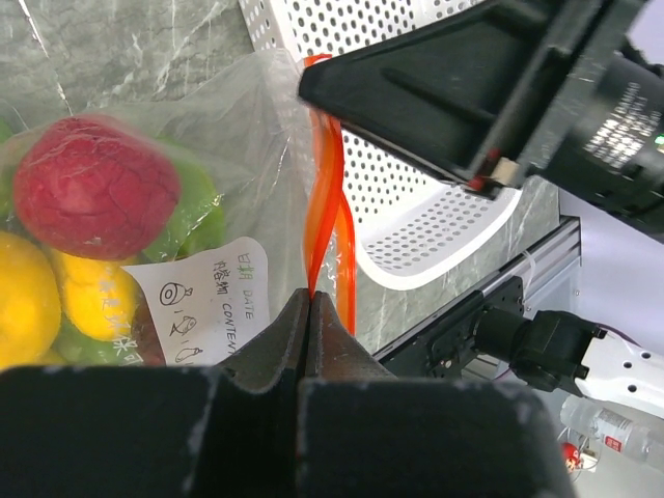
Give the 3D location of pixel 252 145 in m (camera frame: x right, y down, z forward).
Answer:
(-0.061, -0.083, 0.320)

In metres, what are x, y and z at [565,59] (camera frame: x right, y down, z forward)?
(0.087, -0.071, 0.149)

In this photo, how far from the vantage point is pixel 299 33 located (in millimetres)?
327

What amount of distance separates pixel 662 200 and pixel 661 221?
0.51 inches

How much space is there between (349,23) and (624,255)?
588 millimetres

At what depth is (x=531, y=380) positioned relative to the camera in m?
0.457

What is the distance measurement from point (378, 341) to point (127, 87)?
0.335 metres

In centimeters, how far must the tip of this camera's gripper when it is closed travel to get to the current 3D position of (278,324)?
4.2

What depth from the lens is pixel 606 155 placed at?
161 mm

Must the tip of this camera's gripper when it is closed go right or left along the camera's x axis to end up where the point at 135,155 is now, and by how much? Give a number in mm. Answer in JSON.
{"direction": "left", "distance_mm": 96}

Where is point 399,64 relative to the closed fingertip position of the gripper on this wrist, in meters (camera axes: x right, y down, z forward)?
(0.033, -0.091, 0.008)

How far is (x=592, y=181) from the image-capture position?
17.1cm

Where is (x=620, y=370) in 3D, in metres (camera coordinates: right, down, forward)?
(0.285, 0.117, 0.393)

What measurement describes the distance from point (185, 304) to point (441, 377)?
0.391 meters

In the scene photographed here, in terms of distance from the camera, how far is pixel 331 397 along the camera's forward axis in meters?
0.032

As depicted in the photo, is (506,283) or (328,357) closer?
(328,357)

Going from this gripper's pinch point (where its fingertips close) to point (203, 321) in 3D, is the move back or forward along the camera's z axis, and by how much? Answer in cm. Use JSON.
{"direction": "forward", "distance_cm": 5.9}

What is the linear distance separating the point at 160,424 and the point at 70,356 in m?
0.233

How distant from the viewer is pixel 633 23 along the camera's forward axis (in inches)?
5.57

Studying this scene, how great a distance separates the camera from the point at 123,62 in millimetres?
264

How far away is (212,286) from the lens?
207mm

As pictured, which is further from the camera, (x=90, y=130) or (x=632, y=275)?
(x=632, y=275)

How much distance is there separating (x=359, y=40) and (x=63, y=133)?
0.263m

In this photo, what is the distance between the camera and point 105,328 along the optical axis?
214 mm

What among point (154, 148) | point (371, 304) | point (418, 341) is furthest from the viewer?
point (418, 341)

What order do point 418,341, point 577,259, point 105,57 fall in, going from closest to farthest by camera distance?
point 105,57 → point 418,341 → point 577,259

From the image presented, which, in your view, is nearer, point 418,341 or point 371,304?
point 371,304
